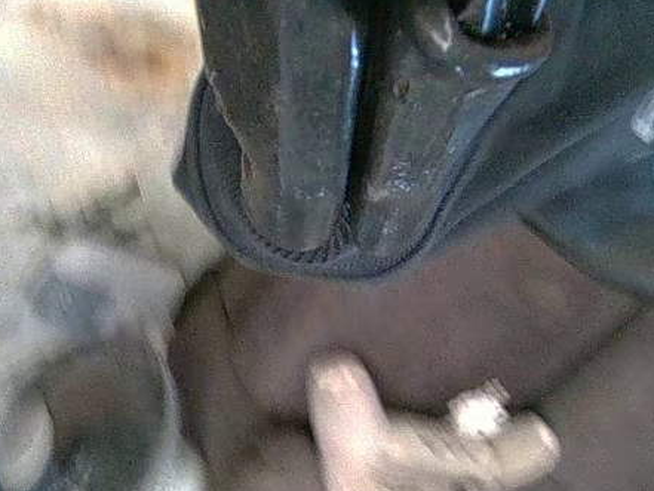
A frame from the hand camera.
If you measured from the camera, would point (x=6, y=292) or point (x=282, y=402) be closer? Point (x=282, y=402), by the look of it.
Point (x=413, y=301) nearer to the lens than point (x=73, y=91)? yes
How far back from the lens is point (x=73, y=475)? Point (x=73, y=475) sits about 777 mm away.
How far away does point (x=392, y=340) sit from the point where this was shot? 777 mm from the camera.
Along the viewing direction, how far away is point (x=595, y=481)? Depth: 946 mm.
How far is point (x=595, y=481) located from point (x=282, y=402)? roughly 539 mm
Let me check the distance from point (x=6, y=292) to point (x=73, y=475). 395 mm
